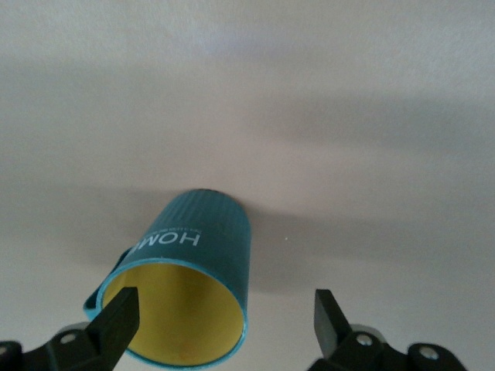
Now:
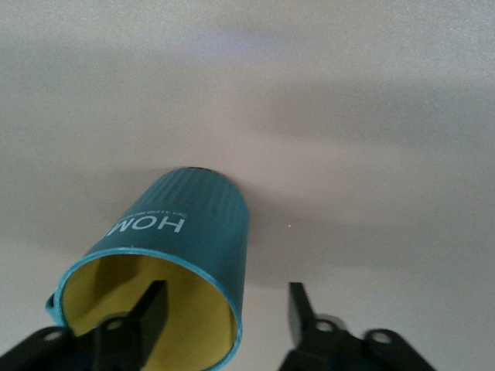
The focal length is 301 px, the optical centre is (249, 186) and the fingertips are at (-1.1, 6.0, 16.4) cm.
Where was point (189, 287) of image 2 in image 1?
[204, 289]
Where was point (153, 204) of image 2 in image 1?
[173, 222]
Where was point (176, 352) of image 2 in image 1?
[192, 345]
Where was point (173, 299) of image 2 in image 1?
[191, 300]
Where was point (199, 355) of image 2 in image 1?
[212, 346]
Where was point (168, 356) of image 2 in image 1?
[185, 349]
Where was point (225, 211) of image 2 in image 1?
[232, 227]
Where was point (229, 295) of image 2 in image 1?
[237, 294]
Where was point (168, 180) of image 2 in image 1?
[183, 201]
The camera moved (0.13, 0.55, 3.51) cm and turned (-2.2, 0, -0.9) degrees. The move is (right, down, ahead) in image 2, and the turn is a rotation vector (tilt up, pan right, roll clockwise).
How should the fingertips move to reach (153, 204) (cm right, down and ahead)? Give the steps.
Same point in image 1: (173, 222)
Lens distortion: small
Corrected for the turn = (173, 222) rotated by (2.2, 0, 0.9) degrees = (173, 209)
Disparity in x = 173 - 153 = 20 px
Pixels from centre = 173 - 249 = -76 px
Depth = (focal length × move right - pixels from centre × move ahead) / disparity = (301 × 0.13 - (-76) × 3.51) / 20 = (39.13 - (-266.76)) / 20 = 305.89 / 20 = 15.3 cm
Right of the camera = (x - centre x) × depth / focal length = (153 - 249) × 15.3 / 301 = -4.9 cm
Down from the camera = (y - centre y) × depth / focal length = (204 - 186) × 15.3 / 301 = 0.9 cm
From the fingertips = (right, down, depth) - fingertips = (-4.9, 0.9, 15.3) - (-1.1, 6.0, 16.4) = (-3.8, -5.1, -1.1) cm
Between the fingers? no
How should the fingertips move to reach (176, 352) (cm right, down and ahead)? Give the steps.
Same point in image 1: (192, 345)
Lens distortion: small
Corrected for the turn = (192, 345) rotated by (2.2, 0, 0.9) degrees = (191, 330)
Disparity in y = 330 - 352 = -22 px
Pixels from centre = 330 - 186 = 144 px
Depth = (focal length × move down - pixels from centre × move ahead) / disparity = (301 × 0.55 - 144 × 3.51) / (-22) = (165.55 - 505.44) / (-22) = -339.89 / (-22) = 15.4 cm
Right of the camera = (x - centre x) × depth / focal length = (176 - 249) × 15.4 / 301 = -3.7 cm
Down from the camera = (y - centre y) × depth / focal length = (352 - 186) × 15.4 / 301 = 8.5 cm
From the fingertips = (right, down, depth) - fingertips = (-3.7, 8.5, 15.4) - (-1.1, 6.0, 16.4) = (-2.6, 2.5, -1.0) cm
Between the fingers? no
